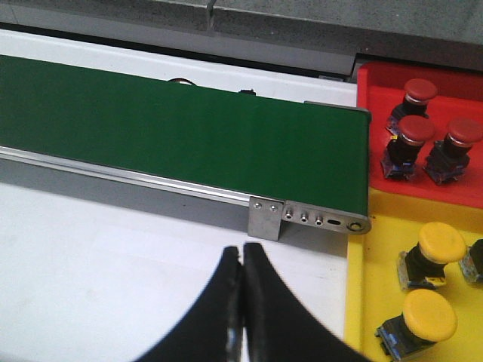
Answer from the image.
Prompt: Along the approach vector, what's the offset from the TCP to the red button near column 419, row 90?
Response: about 356 millimetres

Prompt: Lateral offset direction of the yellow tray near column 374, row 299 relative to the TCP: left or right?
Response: right

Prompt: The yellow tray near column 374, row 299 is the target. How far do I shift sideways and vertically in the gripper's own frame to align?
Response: right: 125 millimetres; down: 168 millimetres

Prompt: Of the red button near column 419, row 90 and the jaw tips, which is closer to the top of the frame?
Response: the red button near column 419, row 90

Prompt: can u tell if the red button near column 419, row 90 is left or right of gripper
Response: right

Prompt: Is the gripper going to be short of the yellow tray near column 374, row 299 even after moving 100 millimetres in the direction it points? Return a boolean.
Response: true

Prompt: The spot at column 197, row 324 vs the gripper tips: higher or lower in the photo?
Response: lower

